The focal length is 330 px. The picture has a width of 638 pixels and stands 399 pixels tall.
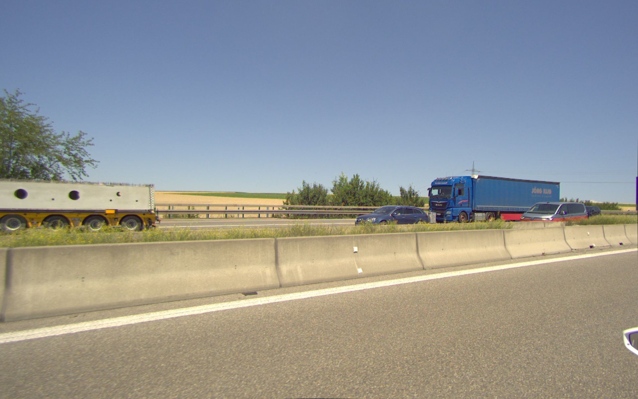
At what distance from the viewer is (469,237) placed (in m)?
8.65

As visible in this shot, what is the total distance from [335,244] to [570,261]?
21.5 ft

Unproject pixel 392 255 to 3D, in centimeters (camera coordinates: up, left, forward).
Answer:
(-112, -156, 716)

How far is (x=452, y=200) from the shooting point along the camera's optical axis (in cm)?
2635

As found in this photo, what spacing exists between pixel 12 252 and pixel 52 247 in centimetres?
38

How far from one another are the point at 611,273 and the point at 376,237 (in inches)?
204

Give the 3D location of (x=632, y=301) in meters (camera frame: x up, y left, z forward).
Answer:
(-1.48, -4.83, 5.08)

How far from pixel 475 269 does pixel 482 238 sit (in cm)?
196

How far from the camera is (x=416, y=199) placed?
1588 inches

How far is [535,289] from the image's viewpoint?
18.9 ft

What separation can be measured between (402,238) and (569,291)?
3.08 metres

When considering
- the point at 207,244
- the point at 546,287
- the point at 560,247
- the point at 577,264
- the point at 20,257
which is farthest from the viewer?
the point at 560,247

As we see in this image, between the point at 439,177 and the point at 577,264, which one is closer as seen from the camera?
the point at 577,264

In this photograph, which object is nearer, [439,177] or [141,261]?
[141,261]

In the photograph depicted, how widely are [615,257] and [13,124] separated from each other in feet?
117

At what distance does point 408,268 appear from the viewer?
7191 mm

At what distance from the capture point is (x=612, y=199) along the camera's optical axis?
65488mm

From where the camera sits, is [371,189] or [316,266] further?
[371,189]

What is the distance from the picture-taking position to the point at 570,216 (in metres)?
18.1

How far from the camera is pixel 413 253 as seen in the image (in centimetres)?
751

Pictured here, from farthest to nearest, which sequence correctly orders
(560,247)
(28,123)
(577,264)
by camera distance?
(28,123) > (560,247) > (577,264)

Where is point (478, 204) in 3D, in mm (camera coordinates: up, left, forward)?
(-255, -13398, 27886)

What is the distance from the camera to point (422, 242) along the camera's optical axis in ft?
25.2
